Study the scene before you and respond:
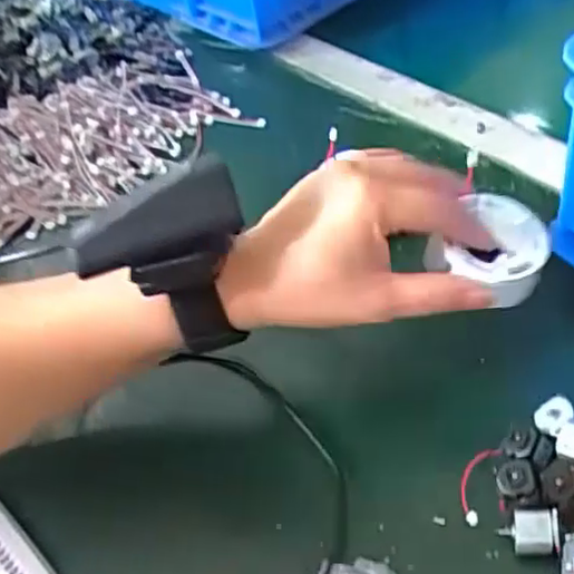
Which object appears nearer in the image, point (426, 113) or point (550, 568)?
point (550, 568)

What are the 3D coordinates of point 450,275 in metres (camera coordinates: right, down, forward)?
(0.076, -0.005, 0.333)

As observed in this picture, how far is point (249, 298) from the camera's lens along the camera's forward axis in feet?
1.102

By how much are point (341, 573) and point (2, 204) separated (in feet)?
1.175

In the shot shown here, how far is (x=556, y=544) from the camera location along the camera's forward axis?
30.8 centimetres

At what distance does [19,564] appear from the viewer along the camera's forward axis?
0.366 meters

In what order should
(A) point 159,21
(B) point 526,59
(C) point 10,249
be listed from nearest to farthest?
1. (C) point 10,249
2. (A) point 159,21
3. (B) point 526,59

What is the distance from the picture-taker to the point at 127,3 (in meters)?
0.735

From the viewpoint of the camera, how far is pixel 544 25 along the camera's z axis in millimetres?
853

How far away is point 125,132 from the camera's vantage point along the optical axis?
1.918ft

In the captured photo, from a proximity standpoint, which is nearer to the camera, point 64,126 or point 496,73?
point 64,126

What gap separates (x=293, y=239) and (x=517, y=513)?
0.521 ft

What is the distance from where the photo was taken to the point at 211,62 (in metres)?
0.671

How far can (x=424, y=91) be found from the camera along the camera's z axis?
1.877ft

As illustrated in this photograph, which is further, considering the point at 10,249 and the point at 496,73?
the point at 496,73

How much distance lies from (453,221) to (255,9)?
0.392 m

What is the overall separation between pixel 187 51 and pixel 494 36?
1.294 feet

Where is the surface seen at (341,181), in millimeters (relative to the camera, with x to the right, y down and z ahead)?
(25, -47, 331)

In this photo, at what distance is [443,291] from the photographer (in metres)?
0.330

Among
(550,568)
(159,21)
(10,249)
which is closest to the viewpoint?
(550,568)

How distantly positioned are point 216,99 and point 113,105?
0.078 meters

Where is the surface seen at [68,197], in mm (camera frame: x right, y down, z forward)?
(-150, -62, 550)

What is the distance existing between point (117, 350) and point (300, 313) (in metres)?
0.081
